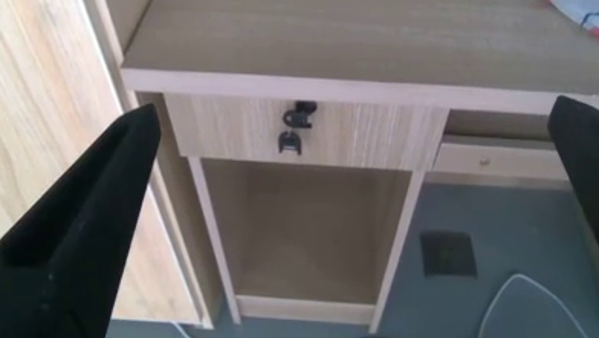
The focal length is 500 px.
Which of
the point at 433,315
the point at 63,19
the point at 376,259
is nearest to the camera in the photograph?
the point at 63,19

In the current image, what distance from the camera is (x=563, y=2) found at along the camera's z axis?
0.50 m

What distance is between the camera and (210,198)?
0.69 m

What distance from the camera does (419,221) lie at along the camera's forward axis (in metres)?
1.15

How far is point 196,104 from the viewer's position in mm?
506

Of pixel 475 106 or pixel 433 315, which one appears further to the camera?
pixel 433 315

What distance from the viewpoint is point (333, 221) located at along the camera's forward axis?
1.04m

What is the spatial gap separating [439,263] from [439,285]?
0.158ft

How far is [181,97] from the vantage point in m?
0.50

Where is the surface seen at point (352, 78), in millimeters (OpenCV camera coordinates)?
(48, -81, 450)

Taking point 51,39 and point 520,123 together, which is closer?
point 51,39

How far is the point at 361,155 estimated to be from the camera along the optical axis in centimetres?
54.8

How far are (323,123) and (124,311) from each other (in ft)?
2.26

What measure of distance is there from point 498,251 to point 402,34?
771 mm

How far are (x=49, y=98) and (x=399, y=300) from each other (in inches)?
31.06

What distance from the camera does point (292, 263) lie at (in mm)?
988

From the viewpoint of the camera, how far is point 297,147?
0.52 m

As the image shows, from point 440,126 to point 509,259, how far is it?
71.7cm

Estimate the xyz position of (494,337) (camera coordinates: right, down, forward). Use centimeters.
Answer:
(38.6, 33.2, 100.4)

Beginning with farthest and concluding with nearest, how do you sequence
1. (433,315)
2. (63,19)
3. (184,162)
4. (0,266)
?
(433,315) > (184,162) > (63,19) > (0,266)

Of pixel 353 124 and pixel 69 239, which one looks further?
pixel 353 124

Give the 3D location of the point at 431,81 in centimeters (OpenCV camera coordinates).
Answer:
(12.0, -7.8, 44.8)

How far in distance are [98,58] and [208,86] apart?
0.10m
